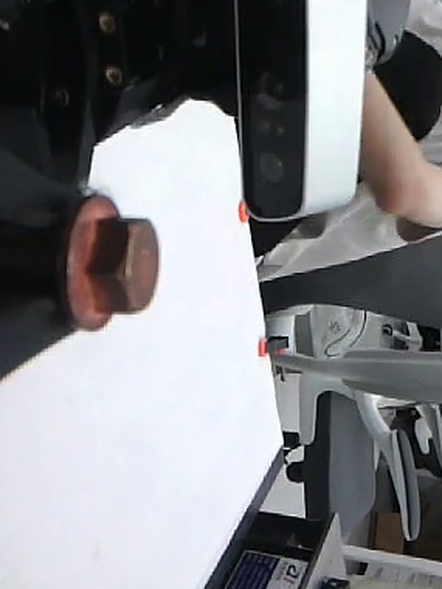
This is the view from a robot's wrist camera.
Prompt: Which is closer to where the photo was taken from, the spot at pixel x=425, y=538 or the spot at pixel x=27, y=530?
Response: the spot at pixel x=27, y=530

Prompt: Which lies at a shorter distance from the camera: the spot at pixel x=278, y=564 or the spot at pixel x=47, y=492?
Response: the spot at pixel x=47, y=492

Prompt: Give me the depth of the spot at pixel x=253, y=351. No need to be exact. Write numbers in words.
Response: seventy-five centimetres

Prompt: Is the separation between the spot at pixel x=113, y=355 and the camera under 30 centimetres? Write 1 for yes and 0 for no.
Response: 0

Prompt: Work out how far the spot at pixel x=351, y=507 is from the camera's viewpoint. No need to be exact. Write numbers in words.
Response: two hundred ten centimetres

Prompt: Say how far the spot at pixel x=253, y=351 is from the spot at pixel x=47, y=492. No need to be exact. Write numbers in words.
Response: thirty-two centimetres

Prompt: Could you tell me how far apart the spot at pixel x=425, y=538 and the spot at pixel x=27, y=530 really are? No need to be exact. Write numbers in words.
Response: three hundred twenty-four centimetres

